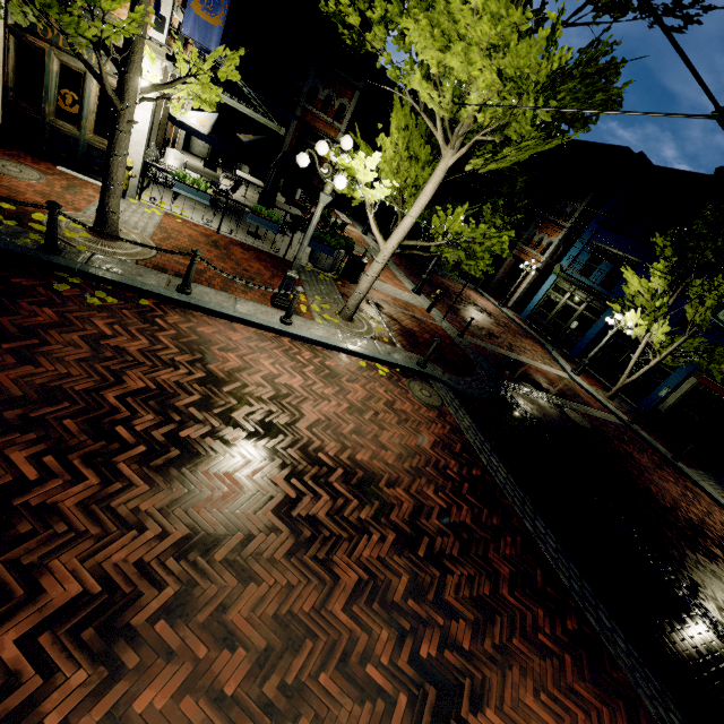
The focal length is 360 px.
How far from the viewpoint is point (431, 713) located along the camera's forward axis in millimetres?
3219

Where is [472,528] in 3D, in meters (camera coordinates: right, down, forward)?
(1.66, 2.51, 5.45)

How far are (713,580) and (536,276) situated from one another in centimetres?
2308

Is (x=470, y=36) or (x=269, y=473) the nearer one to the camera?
(x=269, y=473)

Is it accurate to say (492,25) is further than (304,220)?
No

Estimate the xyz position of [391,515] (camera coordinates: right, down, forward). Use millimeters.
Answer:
(406, 2077, 4906)

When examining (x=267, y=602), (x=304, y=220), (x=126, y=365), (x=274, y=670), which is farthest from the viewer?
(x=304, y=220)

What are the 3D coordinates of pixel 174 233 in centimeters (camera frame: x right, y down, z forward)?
(-460, -316, 890)

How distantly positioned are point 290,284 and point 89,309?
146 inches

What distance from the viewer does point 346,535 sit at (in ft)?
14.1

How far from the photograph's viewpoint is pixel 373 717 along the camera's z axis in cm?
299

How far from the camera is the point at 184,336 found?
5957 mm

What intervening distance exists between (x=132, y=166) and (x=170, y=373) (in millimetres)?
6811

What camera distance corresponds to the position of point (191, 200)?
1164 cm

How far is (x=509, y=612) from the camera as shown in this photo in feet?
14.8

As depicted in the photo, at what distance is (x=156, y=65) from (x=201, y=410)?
8.34 meters

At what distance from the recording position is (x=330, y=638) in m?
3.32

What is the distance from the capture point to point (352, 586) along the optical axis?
12.5 feet

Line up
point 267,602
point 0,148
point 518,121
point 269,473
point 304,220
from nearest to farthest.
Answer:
point 267,602 < point 269,473 < point 518,121 < point 0,148 < point 304,220

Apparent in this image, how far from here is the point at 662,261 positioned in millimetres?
14844

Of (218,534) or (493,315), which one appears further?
(493,315)

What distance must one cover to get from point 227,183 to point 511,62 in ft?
47.0

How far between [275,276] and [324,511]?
701 cm
